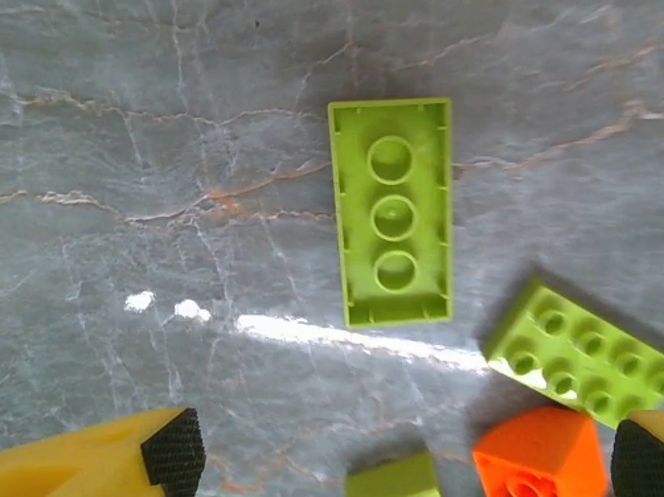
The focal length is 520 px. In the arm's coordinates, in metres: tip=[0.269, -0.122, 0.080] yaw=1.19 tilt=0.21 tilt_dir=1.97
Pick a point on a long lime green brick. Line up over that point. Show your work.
Long lime green brick: pixel (390, 210)
Where the gripper would land: (377, 297)
Gap right in the picture ≈ 0.005 m
Gap up in the picture ≈ 0.026 m
Picture right, in the arm's axes = (cos(yaw), sin(yaw)) = (cos(1.19), sin(1.19)) = (0.372, 0.928)
Picture up, in the arm's axes = (-sin(yaw), cos(yaw)) = (-0.928, 0.372)
Move = gap right × picture right + gap up × picture up = 0.005 × (0.372, 0.928) + 0.026 × (-0.928, 0.372) = (-0.022, 0.014) m
Target = tip + move = (0.269, -0.122) + (-0.022, 0.014) = (0.247, -0.108) m
Distance to move = √((-0.022)² + 0.014²) = 0.026 m
Already lined up (within 0.02 m)? 0.026 ≥ 0.02, so no
